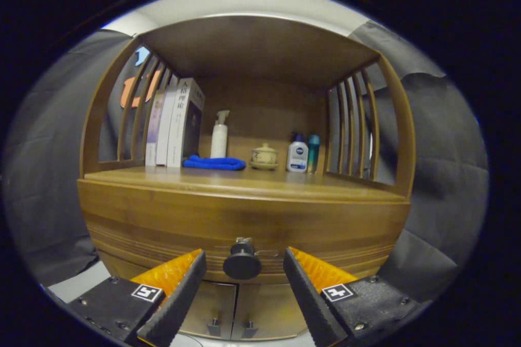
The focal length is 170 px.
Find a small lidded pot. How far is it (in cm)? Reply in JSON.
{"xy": [264, 155], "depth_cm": 44.9}
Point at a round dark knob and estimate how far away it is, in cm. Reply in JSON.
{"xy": [242, 263], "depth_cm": 14.1}
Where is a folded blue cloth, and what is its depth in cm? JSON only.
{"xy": [214, 163], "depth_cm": 38.5}
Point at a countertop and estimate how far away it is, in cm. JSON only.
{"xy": [242, 185], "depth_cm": 20.2}
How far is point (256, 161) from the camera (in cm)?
46.1
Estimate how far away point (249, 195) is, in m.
0.180
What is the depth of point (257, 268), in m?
0.141
